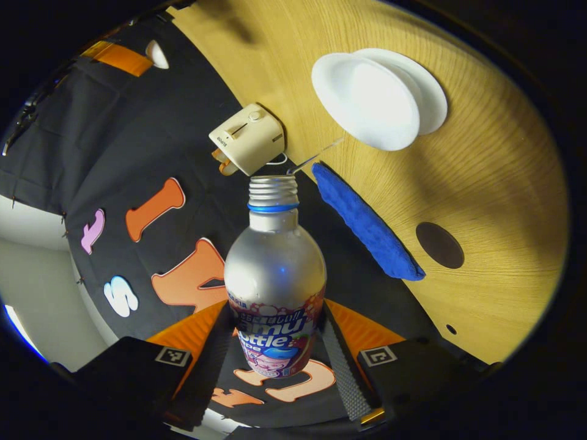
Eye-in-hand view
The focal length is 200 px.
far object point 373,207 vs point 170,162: Point 170,162.
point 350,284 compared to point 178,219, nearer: Point 350,284.
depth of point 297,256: 0.094 meters.
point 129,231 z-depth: 0.603 meters.
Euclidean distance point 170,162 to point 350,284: 0.767 meters.
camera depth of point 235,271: 0.093 meters.
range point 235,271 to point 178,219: 0.661 meters.
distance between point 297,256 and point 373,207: 0.310 meters.
